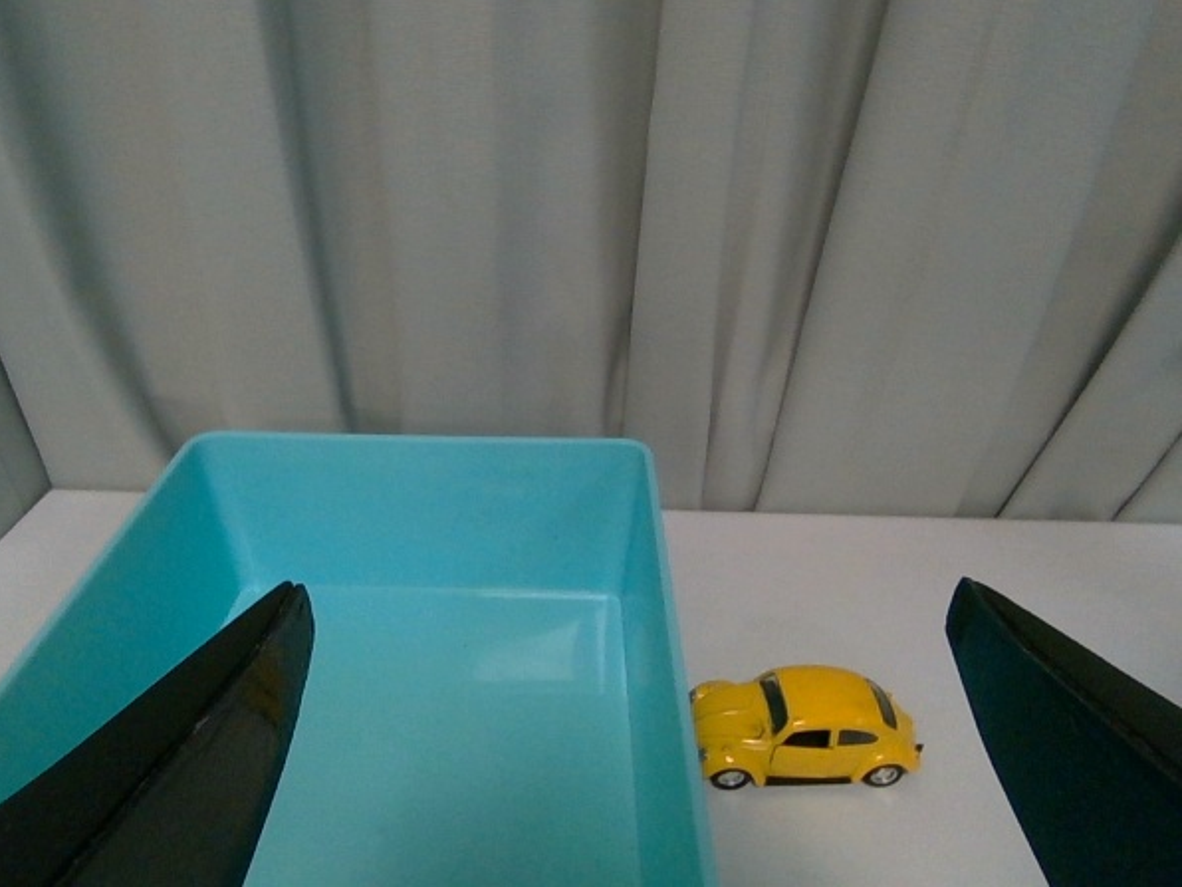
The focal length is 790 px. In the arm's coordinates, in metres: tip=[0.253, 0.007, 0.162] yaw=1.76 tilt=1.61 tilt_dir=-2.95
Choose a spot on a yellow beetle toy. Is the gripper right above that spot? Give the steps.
Yellow beetle toy: at (804, 727)
Spot straight below the gripper: below the picture
Gap right in the picture ≈ 0.107 m
Gap up in the picture ≈ 0.159 m
Picture right, in the arm's axes = (cos(yaw), sin(yaw)) = (cos(1.76), sin(1.76)) = (-0.188, 0.982)
Picture up, in the arm's axes = (-sin(yaw), cos(yaw)) = (-0.982, -0.188)
Move = gap right * picture right + gap up * picture up = 0.107 * (-0.188, 0.982) + 0.159 * (-0.982, -0.188) = (-0.176, 0.075) m
Goal = tip + move = (0.253, 0.007) + (-0.176, 0.075) = (0.077, 0.082) m
Length of the move = sqrt((-0.176)^2 + 0.075^2) = 0.191 m
Lined up (within 0.02 m)? 0.191 >= 0.02, so no
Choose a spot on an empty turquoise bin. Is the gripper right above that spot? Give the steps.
Empty turquoise bin: at (657, 612)
Spot straight below the gripper: below the picture
Gap right in the picture ≈ 0.040 m
Gap up in the picture ≈ 0.168 m
Picture right, in the arm's axes = (cos(yaw), sin(yaw)) = (cos(1.76), sin(1.76)) = (-0.188, 0.982)
Picture up, in the arm's axes = (-sin(yaw), cos(yaw)) = (-0.982, -0.188)
Move = gap right * picture right + gap up * picture up = 0.040 * (-0.188, 0.982) + 0.168 * (-0.982, -0.188) = (-0.172, 0.008) m
Goal = tip + move = (0.253, 0.007) + (-0.172, 0.008) = (0.081, 0.015) m
Length of the move = sqrt((-0.172)^2 + 0.008^2) = 0.172 m
Lined up (within 0.02 m)? 0.172 >= 0.02, so no
